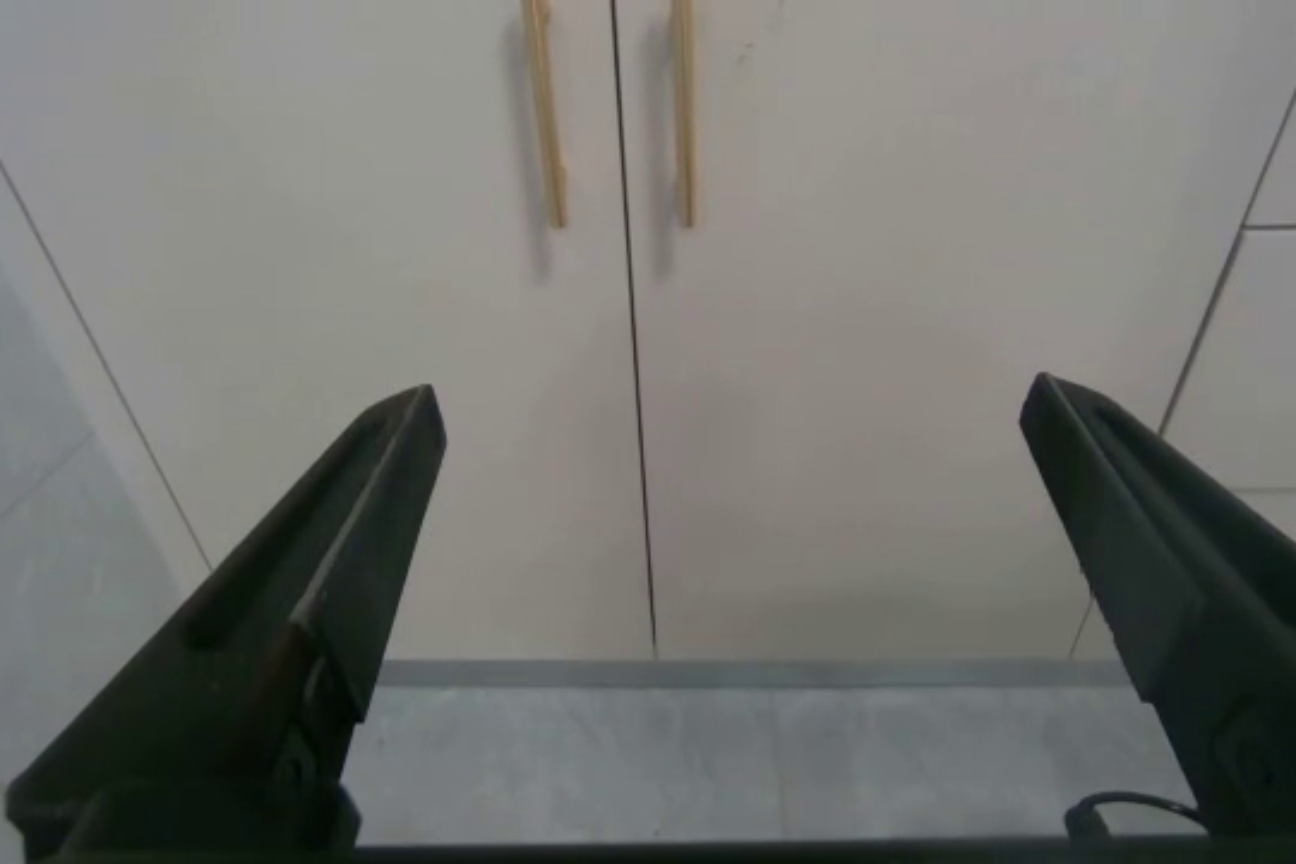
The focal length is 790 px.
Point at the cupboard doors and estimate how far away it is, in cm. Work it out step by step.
Position in the image: (922, 361)
Opposite edges: (641, 329), (1193, 329)
Size in pixels = 1193 - 641 = 552 px
True size ~ 35.5 cm
Depth = focal length * true size / size in pixels = 790 * 35.5 / 552 = 50.8 cm
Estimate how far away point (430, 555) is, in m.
0.628
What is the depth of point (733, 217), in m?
0.458
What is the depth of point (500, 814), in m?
0.689
